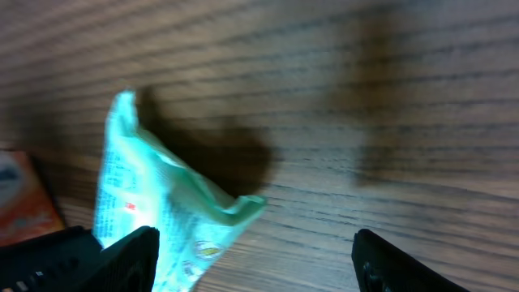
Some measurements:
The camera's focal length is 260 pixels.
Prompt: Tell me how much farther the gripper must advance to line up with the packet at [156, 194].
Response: Still 1.8 cm.

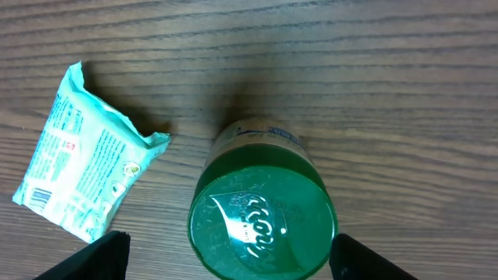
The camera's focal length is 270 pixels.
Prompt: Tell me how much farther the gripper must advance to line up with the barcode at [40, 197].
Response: Still 9.1 cm.

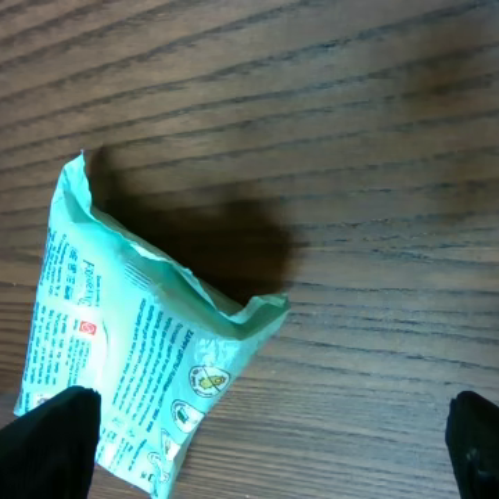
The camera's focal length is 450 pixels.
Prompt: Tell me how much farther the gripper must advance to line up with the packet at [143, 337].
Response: Still 3.8 cm.

